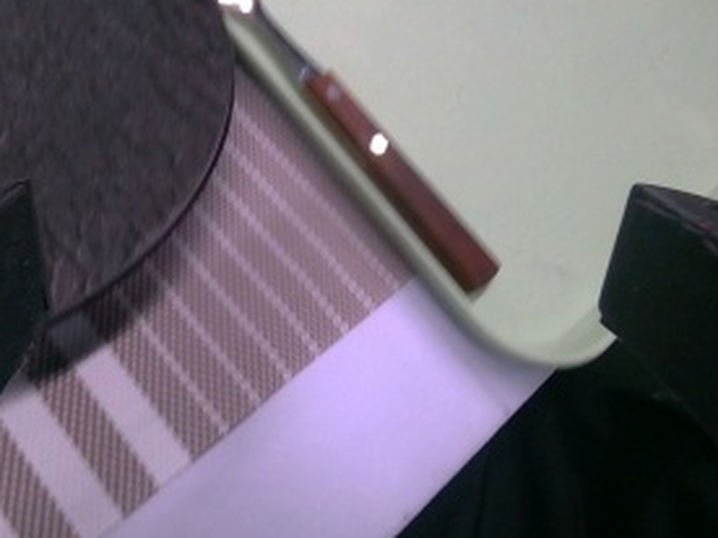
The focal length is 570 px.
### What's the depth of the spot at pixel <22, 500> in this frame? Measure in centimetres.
13.7 centimetres

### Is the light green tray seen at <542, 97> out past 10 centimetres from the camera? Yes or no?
yes

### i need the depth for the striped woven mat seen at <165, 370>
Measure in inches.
6.4 inches

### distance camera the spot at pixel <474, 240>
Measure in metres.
0.204 metres

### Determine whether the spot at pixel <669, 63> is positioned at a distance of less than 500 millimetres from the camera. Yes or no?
yes

